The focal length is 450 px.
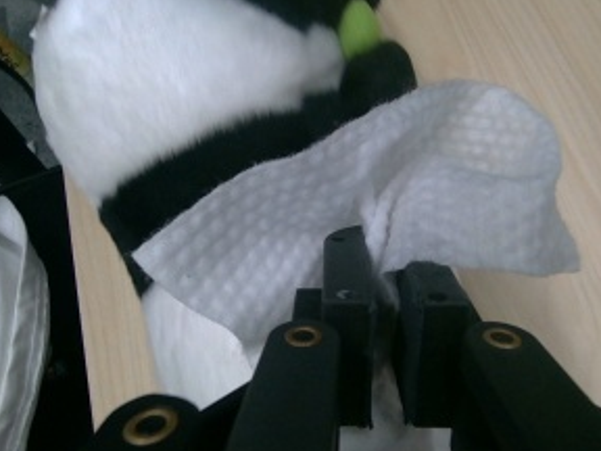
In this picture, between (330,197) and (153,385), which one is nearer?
(330,197)

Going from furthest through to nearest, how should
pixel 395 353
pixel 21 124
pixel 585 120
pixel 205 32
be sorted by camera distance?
pixel 21 124 → pixel 585 120 → pixel 205 32 → pixel 395 353

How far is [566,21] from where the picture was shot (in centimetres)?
27.6

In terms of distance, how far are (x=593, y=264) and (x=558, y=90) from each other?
0.349 feet

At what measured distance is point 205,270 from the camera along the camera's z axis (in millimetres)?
97

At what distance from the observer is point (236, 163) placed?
13.2 centimetres

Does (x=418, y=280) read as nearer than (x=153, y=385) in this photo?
Yes

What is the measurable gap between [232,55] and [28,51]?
139.8 cm

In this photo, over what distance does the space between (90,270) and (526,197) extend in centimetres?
24.2

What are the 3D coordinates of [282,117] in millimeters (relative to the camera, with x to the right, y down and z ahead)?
(-5, -31, 133)

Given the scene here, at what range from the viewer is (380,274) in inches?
3.71

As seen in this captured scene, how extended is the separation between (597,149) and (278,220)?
0.228 metres

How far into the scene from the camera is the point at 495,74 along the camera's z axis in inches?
10.64

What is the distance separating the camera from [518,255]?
0.093 meters

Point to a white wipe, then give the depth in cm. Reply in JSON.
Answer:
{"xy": [389, 214], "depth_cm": 9.8}

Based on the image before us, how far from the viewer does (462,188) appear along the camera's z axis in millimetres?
95

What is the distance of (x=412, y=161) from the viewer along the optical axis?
10.3 cm

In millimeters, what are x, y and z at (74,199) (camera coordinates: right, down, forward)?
(-137, -16, 284)
